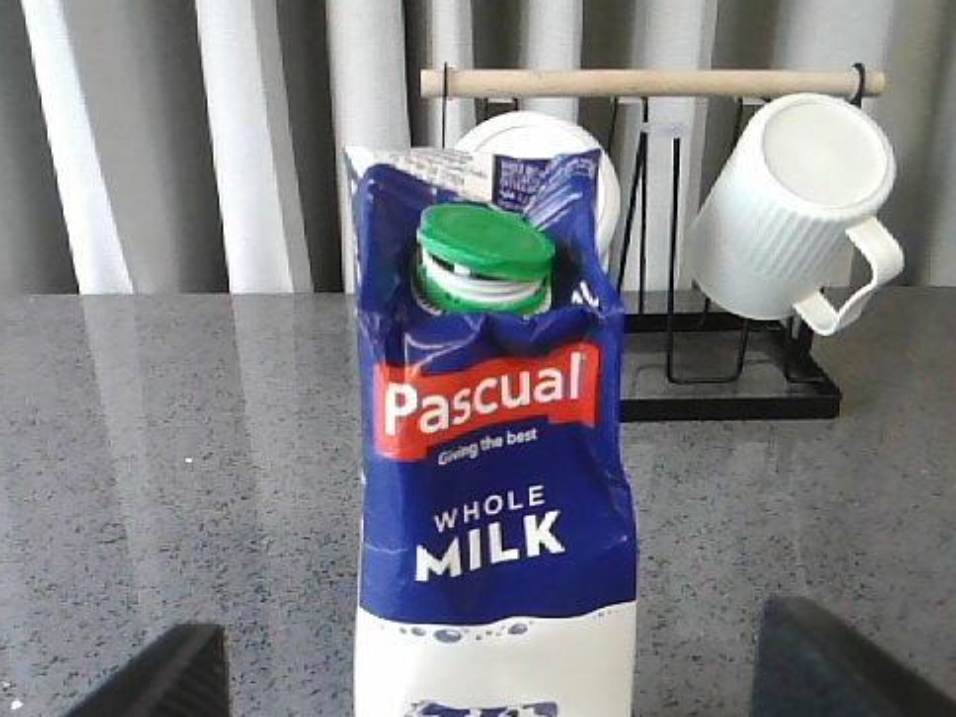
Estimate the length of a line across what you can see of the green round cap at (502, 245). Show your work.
Actual size ≈ 3.0 cm
Edges: (421, 218), (550, 261)
Size in the image = √((550 − 421)² + (261 − 218)²) = 136 px
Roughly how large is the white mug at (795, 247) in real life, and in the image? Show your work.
Actual size ≈ 11.5 cm
Edges: (756, 318), (867, 118)
Size in the image = √((867 − 756)² + (318 − 118)²) = 229 px
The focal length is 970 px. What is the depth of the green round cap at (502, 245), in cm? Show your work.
Distance from the camera = focal length × actual size ÷ size in the image = 970 × 3.0 ÷ 136 = 21.4 cm
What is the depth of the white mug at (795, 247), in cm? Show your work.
Distance from the camera = focal length × actual size ÷ size in the image = 970 × 11.5 ÷ 229 = 48.7 cm
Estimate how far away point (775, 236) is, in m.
0.480
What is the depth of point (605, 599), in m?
0.233
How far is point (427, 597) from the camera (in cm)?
22.1
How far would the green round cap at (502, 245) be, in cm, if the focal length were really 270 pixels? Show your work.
Distance from the camera = focal length × actual size ÷ size in the image = 270 × 3.0 ÷ 136 = 6.0 cm
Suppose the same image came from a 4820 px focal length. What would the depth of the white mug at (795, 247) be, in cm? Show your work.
Distance from the camera = focal length × actual size ÷ size in the image = 4820 × 11.5 ÷ 229 = 242.1 cm
